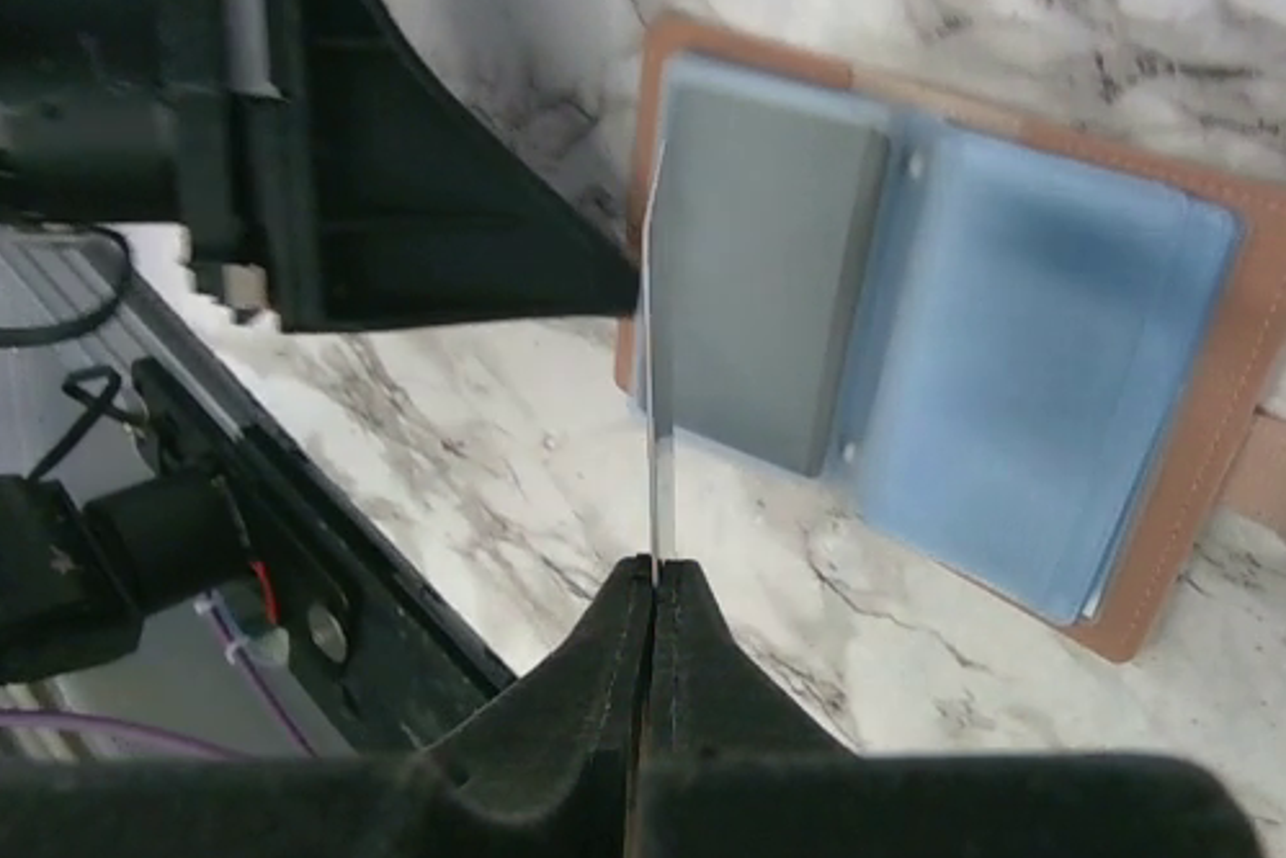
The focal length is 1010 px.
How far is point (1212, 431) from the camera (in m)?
0.20
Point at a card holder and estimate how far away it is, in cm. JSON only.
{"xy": [983, 315], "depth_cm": 21.1}
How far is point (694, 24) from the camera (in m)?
0.25
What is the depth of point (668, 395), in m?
0.27
